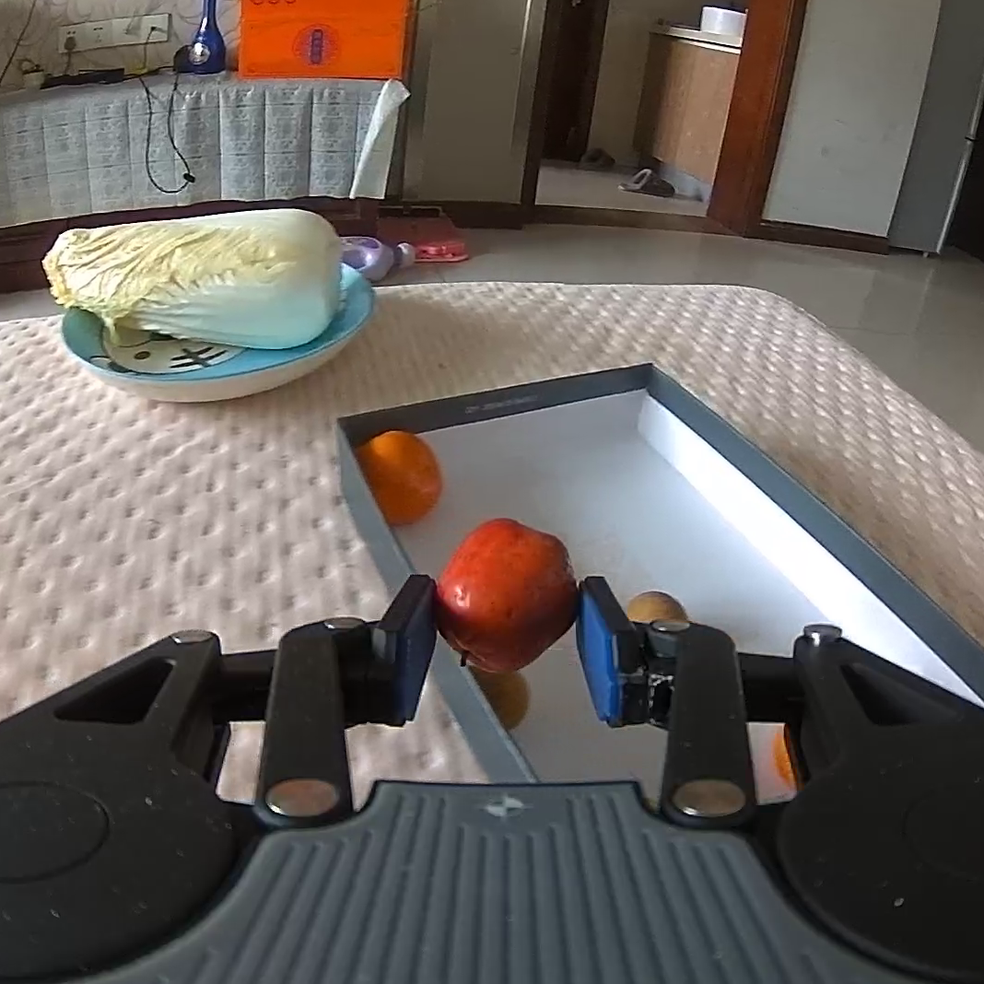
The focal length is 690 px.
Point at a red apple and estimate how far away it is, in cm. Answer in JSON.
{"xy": [506, 608], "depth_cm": 13.3}
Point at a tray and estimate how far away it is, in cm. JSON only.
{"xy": [855, 547], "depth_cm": 25.6}
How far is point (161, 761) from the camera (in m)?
0.06
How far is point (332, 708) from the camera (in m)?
0.08
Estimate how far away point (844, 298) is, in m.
2.21
